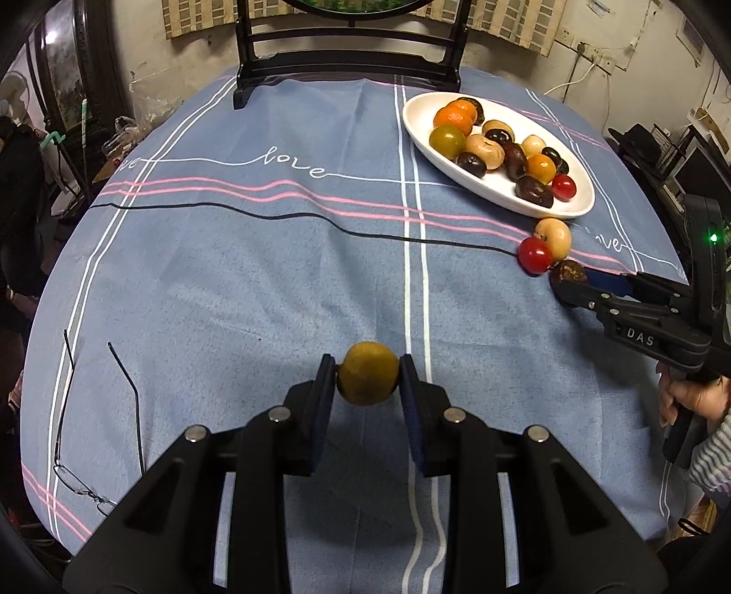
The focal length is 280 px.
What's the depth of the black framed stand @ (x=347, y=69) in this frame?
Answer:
~35.8 cm
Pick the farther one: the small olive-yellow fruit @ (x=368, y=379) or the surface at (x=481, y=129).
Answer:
The surface at (x=481, y=129)
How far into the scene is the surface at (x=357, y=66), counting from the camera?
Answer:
~35.4 cm
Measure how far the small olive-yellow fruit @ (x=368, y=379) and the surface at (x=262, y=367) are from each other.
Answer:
~8.1 cm
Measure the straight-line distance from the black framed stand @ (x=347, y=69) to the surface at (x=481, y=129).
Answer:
~23.9 cm
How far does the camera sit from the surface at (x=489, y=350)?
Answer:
~18.0 cm
